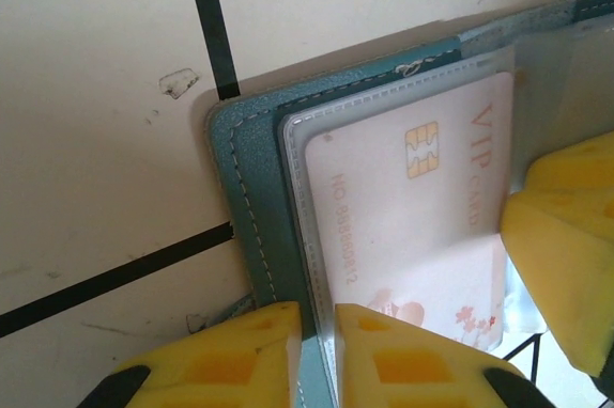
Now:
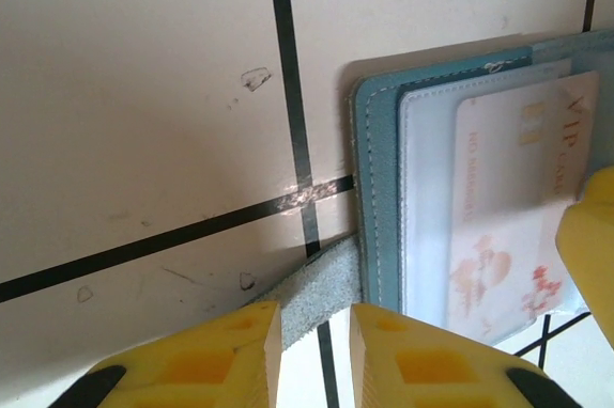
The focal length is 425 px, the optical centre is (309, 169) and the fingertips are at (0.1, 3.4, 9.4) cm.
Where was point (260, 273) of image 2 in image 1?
[210, 313]
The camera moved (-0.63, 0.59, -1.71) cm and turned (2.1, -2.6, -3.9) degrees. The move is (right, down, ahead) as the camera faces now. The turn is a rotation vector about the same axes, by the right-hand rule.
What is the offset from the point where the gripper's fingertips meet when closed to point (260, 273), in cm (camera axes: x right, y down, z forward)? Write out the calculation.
Match in image 1: (210, 313)
Lens distortion: small
With the camera's turn undone = (210, 313) rotated by (-2.1, 2.6, 3.9) degrees = (219, 323)
Shift in y = 323 - 273 = 50 px
Pixels from centre = 323 - 169 = 154 px
Depth = (focal length × move down - pixels from centre × move ahead) / shift = (425 × 0.59 - 154 × (-1.71)) / 50 = (250.75 - (-263.34)) / 50 = 514.09 / 50 = 10.3 cm
Right of the camera = (x - centre x) × depth / focal length = (260 - 309) × 10.3 / 425 = -1.2 cm
Down from the camera = (y - centre y) × depth / focal length = (273 - 169) × 10.3 / 425 = 2.5 cm
From the fingertips = (right, down, depth) - fingertips = (-1.2, 2.5, 10.3) - (0.1, 3.4, 9.4) = (-1.3, -0.9, 0.9) cm
Would the fingertips close on that exact spot? maybe
